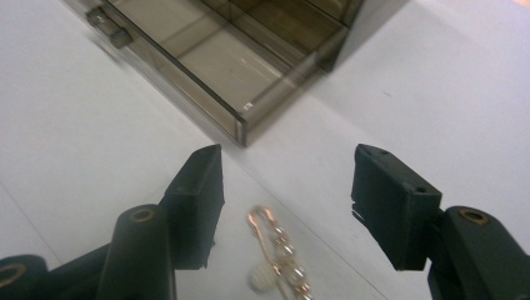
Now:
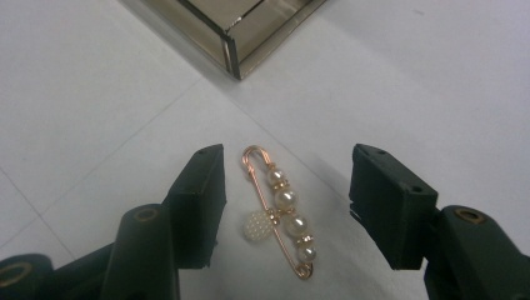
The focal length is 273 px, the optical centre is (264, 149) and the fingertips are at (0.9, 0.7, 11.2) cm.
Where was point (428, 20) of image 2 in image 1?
[395, 100]
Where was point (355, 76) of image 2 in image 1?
[340, 146]
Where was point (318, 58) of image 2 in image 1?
[310, 129]
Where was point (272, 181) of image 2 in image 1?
[275, 236]
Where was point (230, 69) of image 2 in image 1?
[239, 138]
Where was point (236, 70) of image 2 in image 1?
[244, 139]
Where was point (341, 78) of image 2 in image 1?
[329, 146]
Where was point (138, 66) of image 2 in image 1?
[158, 133]
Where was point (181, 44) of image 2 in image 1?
[197, 115]
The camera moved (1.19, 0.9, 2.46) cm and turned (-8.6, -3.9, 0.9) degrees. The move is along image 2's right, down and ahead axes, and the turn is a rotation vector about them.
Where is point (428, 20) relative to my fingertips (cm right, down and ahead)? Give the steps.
Match in image 1: (395, 100)
Lens distortion: small
Without the rotation = (395, 100) rotated by (8.6, 3.9, -0.9) degrees = (424, 51)
Shift in y = 51 - 20 = 31 px
Pixels from centre = 51 - 149 = -98 px
Depth = (focal length * move down - pixels from centre * move ahead) / shift = (273 * 0.9 - (-98) * 2.46) / 31 = (245.7 - (-241.08)) / 31 = 486.78 / 31 = 15.7 cm
Right of the camera = (x - centre x) * depth / focal length = (428 - 264) * 15.7 / 273 = 9.4 cm
Down from the camera = (y - centre y) * depth / focal length = (20 - 149) * 15.7 / 273 = -7.4 cm
From the fingertips = (right, down, depth) - fingertips = (9.4, -7.4, 15.7) - (0.9, 0.7, 11.2) = (8.5, -8.1, 4.5) cm
Between the fingers? no
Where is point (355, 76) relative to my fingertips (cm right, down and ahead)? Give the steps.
Match in image 1: (340, 146)
Lens distortion: small
Without the rotation = (340, 146) rotated by (8.6, 3.9, -0.9) degrees = (361, 103)
Shift in y = 103 - 76 = 27 px
Pixels from centre = 103 - 149 = -46 px
Depth = (focal length * move down - pixels from centre * move ahead) / shift = (273 * 0.9 - (-46) * 2.46) / 27 = (245.7 - (-113.16)) / 27 = 358.86 / 27 = 13.3 cm
Right of the camera = (x - centre x) * depth / focal length = (355 - 264) * 13.3 / 273 = 4.4 cm
Down from the camera = (y - centre y) * depth / focal length = (76 - 149) * 13.3 / 273 = -3.6 cm
From the fingertips = (right, down, depth) - fingertips = (4.4, -3.6, 13.3) - (0.9, 0.7, 11.2) = (3.5, -4.3, 2.1) cm
Between the fingers? no
